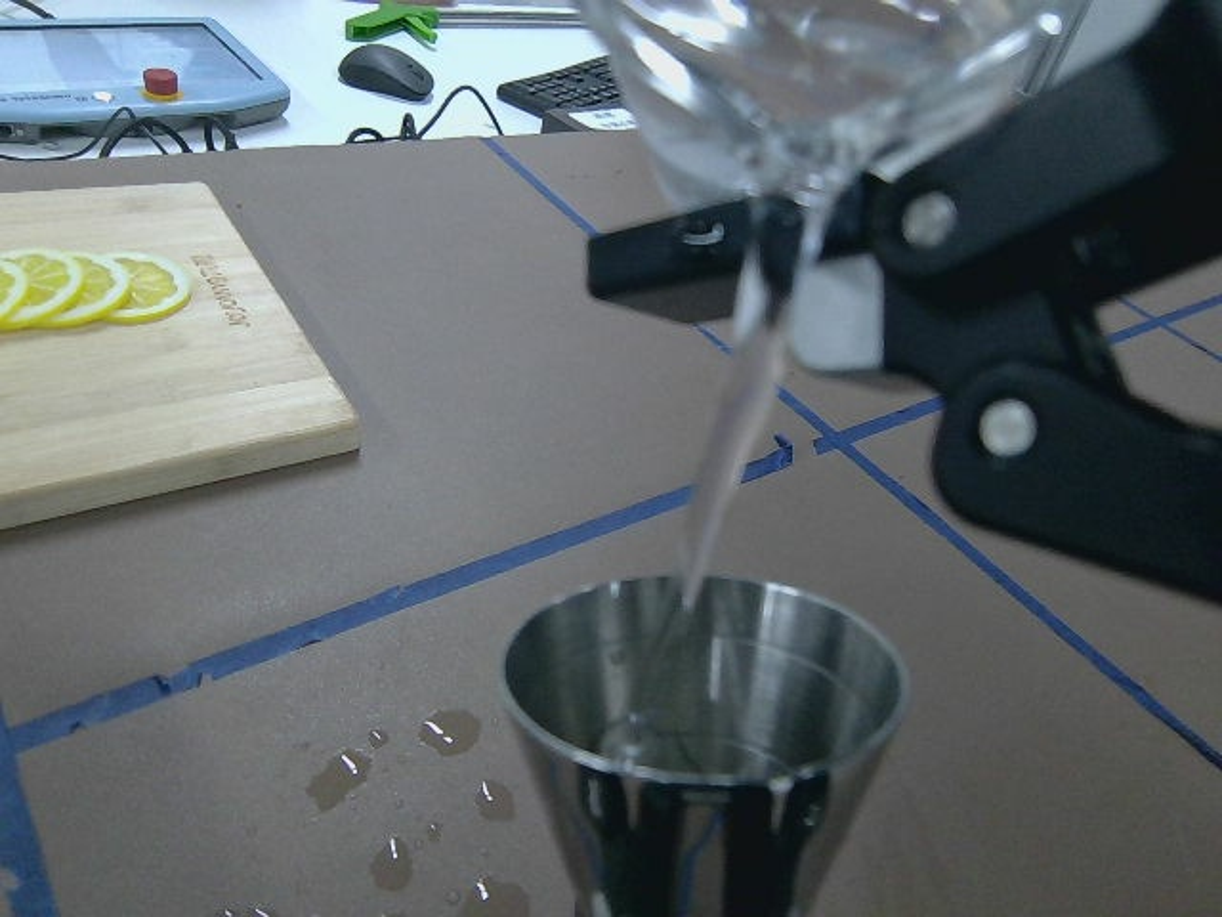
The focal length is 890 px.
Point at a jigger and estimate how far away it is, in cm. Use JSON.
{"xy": [701, 784], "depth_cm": 11.5}
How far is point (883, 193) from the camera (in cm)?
8.6
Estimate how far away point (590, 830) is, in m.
0.125
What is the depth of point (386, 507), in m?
0.379
